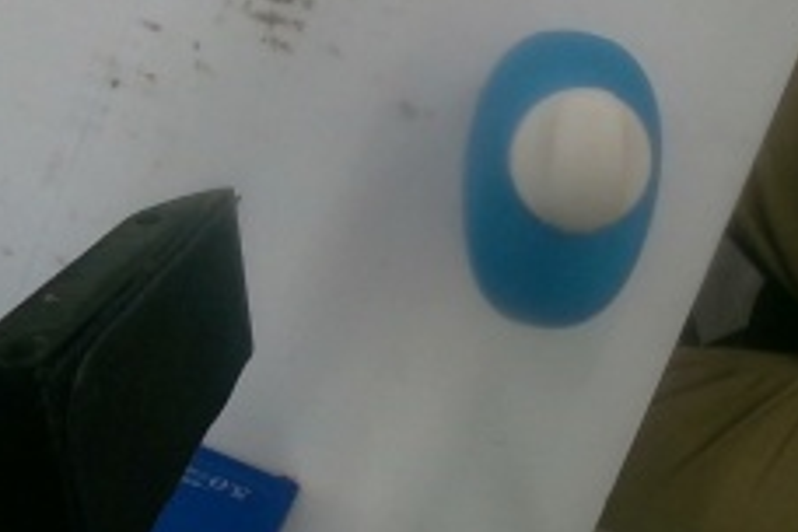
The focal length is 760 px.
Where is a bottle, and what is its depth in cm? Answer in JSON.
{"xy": [558, 211], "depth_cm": 17.4}
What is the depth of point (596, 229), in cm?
18.2
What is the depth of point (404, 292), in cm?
36.1
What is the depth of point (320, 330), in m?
0.360
